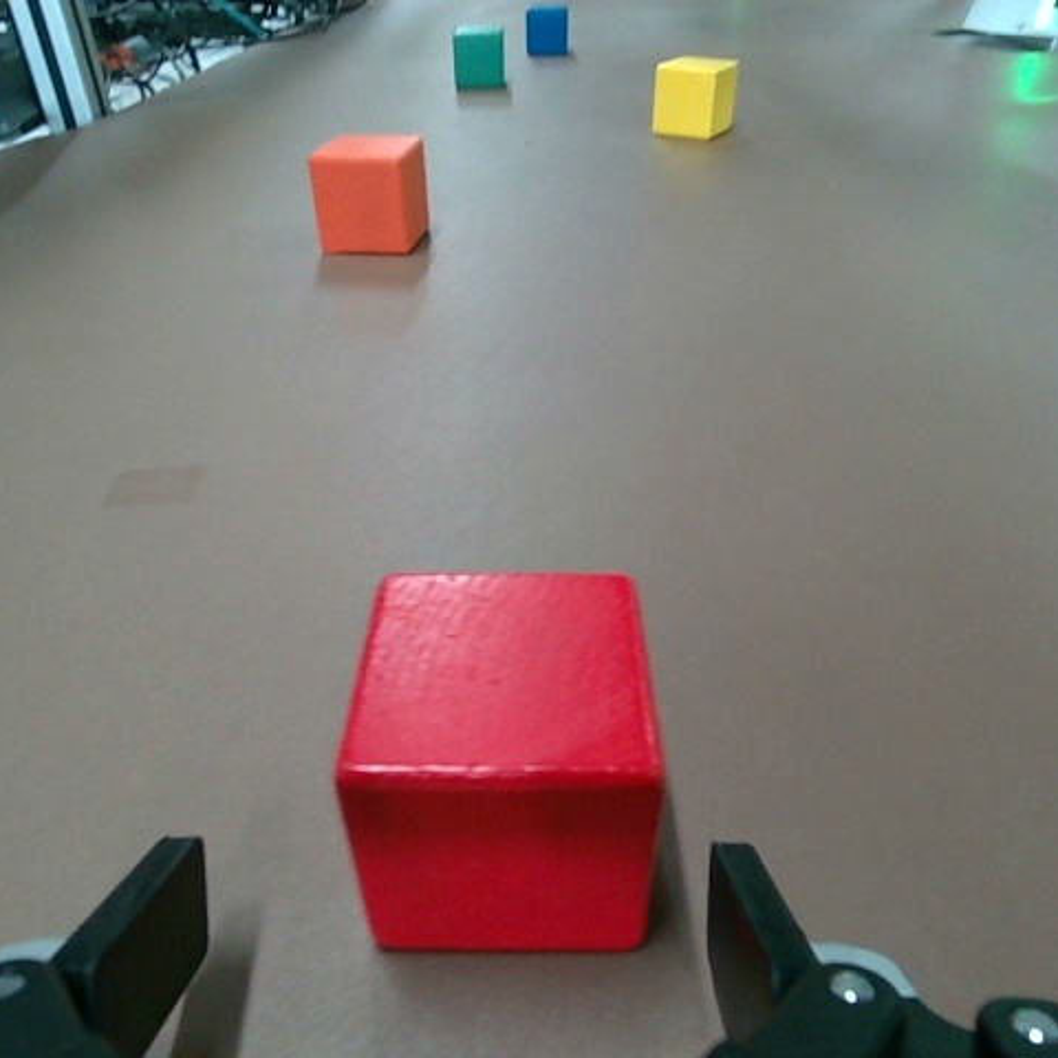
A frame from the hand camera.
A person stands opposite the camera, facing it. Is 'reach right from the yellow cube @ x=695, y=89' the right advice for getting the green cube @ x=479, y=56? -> Yes
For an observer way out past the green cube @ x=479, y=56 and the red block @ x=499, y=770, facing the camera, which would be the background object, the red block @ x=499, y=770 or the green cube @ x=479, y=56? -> The red block
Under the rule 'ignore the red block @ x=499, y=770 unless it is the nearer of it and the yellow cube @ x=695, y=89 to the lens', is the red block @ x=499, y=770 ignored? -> No
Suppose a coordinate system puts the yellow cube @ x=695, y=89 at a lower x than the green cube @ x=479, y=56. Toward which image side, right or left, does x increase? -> Left
